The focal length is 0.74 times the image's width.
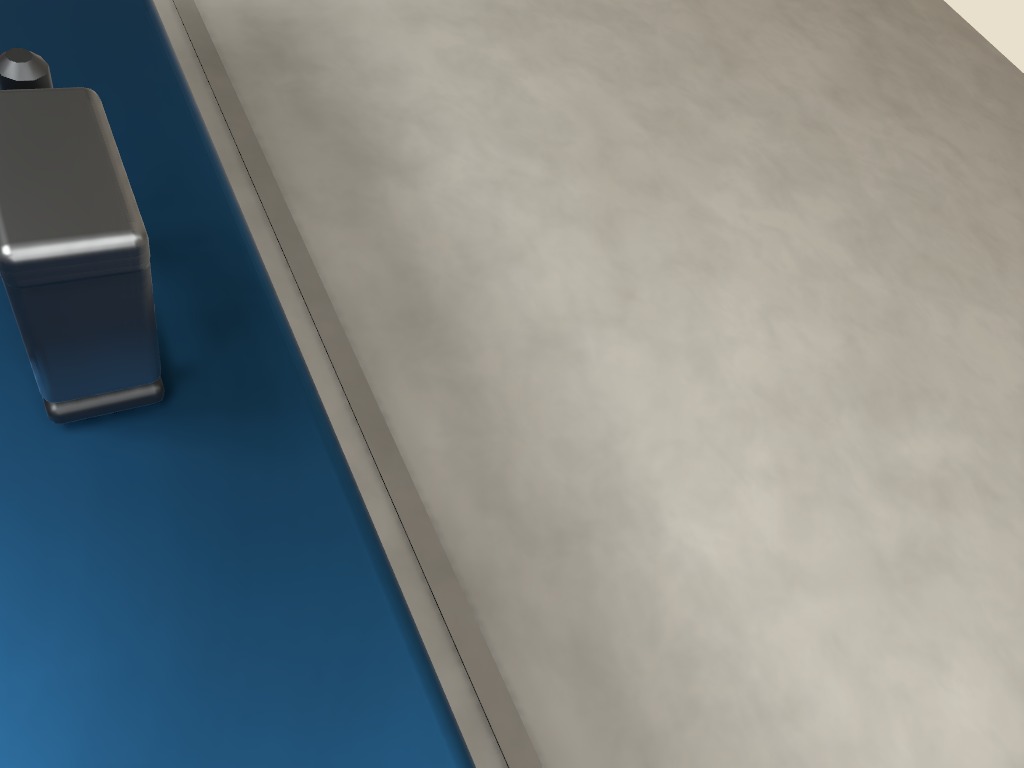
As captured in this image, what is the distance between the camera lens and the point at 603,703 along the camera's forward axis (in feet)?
4.21

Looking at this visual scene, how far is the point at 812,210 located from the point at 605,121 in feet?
2.23

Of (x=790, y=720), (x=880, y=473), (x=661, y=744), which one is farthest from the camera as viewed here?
(x=880, y=473)

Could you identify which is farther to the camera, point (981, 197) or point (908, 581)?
point (981, 197)

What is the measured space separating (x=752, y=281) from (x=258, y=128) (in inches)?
50.84

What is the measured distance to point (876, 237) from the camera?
7.660ft

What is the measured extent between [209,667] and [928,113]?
3.33 m

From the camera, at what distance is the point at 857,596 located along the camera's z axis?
5.132ft

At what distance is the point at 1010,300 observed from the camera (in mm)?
2365

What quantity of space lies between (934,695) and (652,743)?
0.62m

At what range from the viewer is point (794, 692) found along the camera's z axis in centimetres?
140.1

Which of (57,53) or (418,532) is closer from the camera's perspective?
(57,53)

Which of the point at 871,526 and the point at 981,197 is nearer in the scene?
the point at 871,526

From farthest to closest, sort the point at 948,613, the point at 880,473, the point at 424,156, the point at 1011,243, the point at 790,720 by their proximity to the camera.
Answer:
the point at 1011,243, the point at 424,156, the point at 880,473, the point at 948,613, the point at 790,720

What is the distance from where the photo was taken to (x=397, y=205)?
5.875ft

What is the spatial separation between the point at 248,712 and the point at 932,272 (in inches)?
97.58

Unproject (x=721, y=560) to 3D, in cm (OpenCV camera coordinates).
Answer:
(41.2, 34.7, 151.3)

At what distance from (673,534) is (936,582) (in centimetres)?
62.0

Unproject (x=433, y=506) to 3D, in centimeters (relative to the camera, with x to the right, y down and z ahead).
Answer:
(-14.2, 22.1, 139.0)

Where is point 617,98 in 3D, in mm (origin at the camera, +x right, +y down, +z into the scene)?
(320, -865, 2330)

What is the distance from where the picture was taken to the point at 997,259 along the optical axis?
8.133ft

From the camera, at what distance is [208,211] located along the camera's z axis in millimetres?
451

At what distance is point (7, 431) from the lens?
0.35 metres
